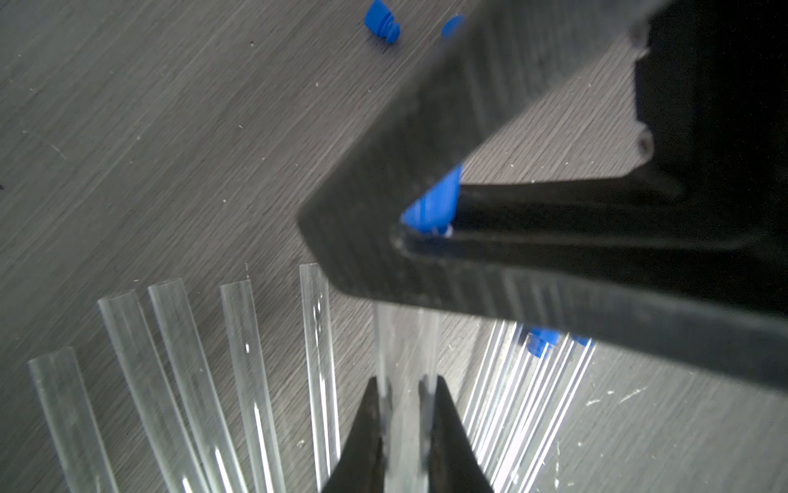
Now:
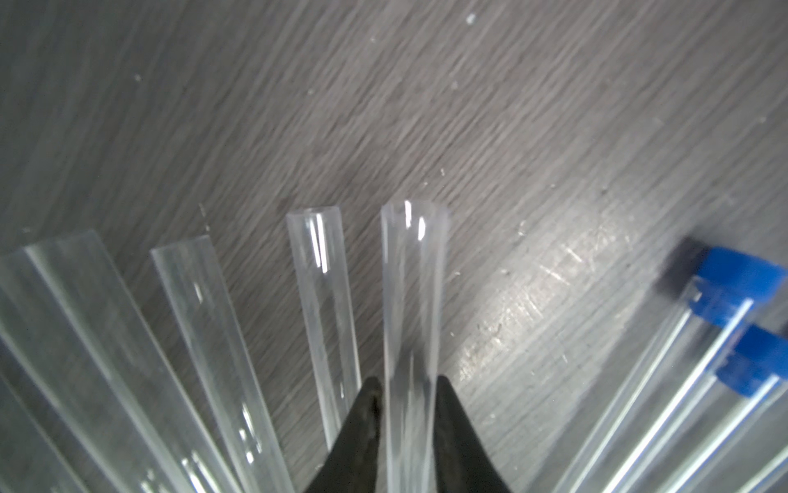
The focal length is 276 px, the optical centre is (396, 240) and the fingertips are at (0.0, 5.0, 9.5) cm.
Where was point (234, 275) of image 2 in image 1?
[259, 304]
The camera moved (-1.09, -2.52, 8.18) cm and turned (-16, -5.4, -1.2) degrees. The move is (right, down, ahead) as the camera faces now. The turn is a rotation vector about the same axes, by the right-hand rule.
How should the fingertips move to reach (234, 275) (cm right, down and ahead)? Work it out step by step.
Match in image 1: (259, 304)
Lens distortion: small
Without the rotation = (259, 304) rotated by (16, 5.4, 1.2) degrees = (292, 222)
Parallax in x = 292 - 234 = 58 px
Pixels from centre = 292 - 396 = -104 px
Depth = (focal length * move right - pixels from centre * move ahead) / parallax = (276 * (-1.09) - (-104) * 8.18) / 58 = (-300.84 - (-850.72)) / 58 = 549.88 / 58 = 9.5 cm
Right of the camera = (x - centre x) * depth / focal length = (234 - 396) * 9.5 / 276 = -5.6 cm
Down from the camera = (y - centre y) * depth / focal length = (275 - 240) * 9.5 / 276 = 1.2 cm
Offset = (right, down, depth) - fingertips = (-5.6, 1.2, 9.5) - (0.0, 5.0, 9.5) = (-5.6, -3.8, 0.0) cm
Between the fingers? no
